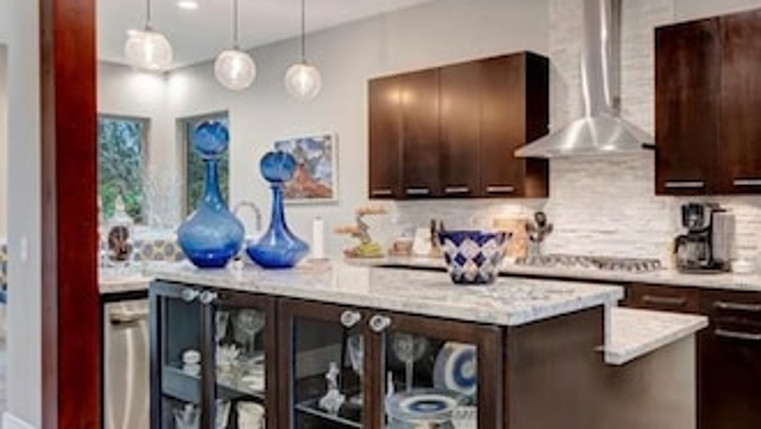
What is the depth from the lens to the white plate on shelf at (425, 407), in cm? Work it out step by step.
Edges: (385, 408), (457, 405)
Physical size across the view ≈ 18.0 cm
Size in pixels = √((457 − 385)² + (408 − 405)²) = 72 px
Focal length ≈ 680 px
Distance = focal length × physical size / size in pixels = 680 × 18.0 / 72 = 170.0 cm
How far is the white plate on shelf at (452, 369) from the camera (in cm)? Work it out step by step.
Edges: (458, 343), (458, 394)
Physical size across the view ≈ 12.9 cm
Size in pixels = 394 − 343 = 51 px
Distance = focal length × physical size / size in pixels = 680 × 12.9 / 51 = 172.0 cm
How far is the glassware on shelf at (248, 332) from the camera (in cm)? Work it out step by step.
Edges: (249, 307), (249, 352)
Physical size across the view ≈ 14.2 cm
Size in pixels = 352 − 307 = 45 px
Distance = focal length × physical size / size in pixels = 680 × 14.2 / 45 = 214.6 cm
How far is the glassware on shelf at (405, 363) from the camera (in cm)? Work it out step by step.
Edges: (408, 332), (408, 394)
Physical size across the view ≈ 15.7 cm
Size in pixels = 394 − 332 = 62 px
Distance = focal length × physical size / size in pixels = 680 × 15.7 / 62 = 172.2 cm
